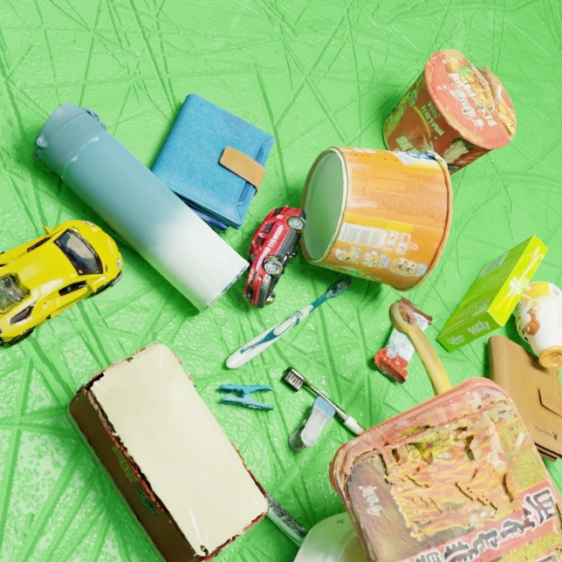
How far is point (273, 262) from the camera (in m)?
0.770
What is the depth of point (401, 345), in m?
0.843
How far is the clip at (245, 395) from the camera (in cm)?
73.5
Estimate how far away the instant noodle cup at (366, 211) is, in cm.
82.5
